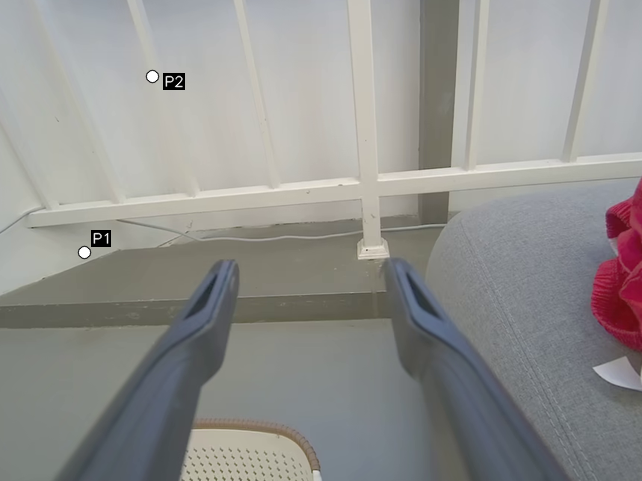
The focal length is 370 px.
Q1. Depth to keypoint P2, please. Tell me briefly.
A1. 27 in, roughly.

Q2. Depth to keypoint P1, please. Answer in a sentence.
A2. It's 38 in away.

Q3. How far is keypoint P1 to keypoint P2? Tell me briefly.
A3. Just about 22 in.

